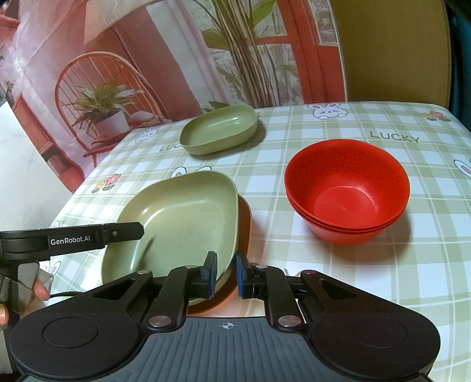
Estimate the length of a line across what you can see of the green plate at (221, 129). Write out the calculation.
Real span ≈ 15.3 cm
Edge pixels: (179, 142), (257, 118)
Apparent span = √((257 − 179)² + (142 − 118)²) = 82 px
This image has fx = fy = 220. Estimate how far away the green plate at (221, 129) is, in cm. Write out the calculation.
Distance = focal length × real span / apparent span = 220 × 15.3 / 82 = 41.0 cm
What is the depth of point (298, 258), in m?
0.20
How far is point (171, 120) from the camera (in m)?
0.66
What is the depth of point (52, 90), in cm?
53.9
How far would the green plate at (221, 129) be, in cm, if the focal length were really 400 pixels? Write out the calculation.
Distance = focal length × real span / apparent span = 400 × 15.3 / 82 = 74.6 cm
